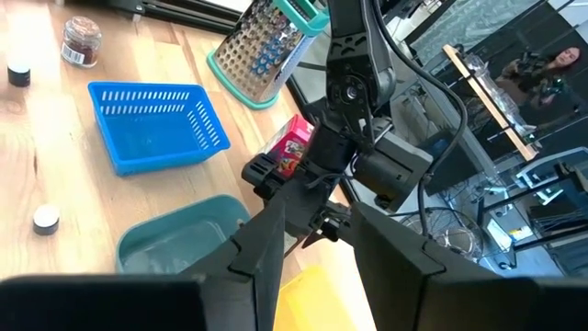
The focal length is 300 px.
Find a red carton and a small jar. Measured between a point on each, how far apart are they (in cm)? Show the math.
Red carton: pixel (285, 147), depth ~ 44.2 cm
Small jar: pixel (83, 35), depth ~ 38.0 cm
Gap in the image plane ~ 29.4 cm
Depth gap = 44.2 - 38.0 = 6.2 cm
Total distance = sqrt(gap in the image plane**2 + depth gap**2) = sqrt(29.4**2 + 6.2**2) = 30.0 cm
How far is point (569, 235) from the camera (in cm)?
291.7
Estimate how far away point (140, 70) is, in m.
0.469
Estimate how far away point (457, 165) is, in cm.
266.8
